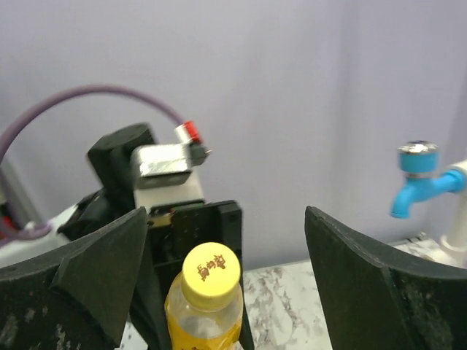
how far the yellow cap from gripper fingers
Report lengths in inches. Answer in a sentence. The distance from the fingertips to the yellow cap is 1.1 in.
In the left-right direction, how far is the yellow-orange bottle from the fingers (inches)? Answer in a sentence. Centering the tool tip on the yellow-orange bottle calls for a sideways translation of 0.4 in to the left.
